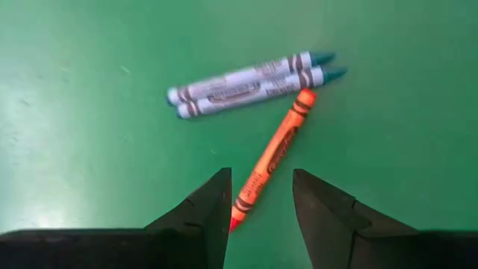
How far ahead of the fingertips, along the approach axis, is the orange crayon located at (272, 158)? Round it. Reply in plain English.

The along-axis distance from the fingertips to the orange crayon located at (272, 158) works out to 2cm.

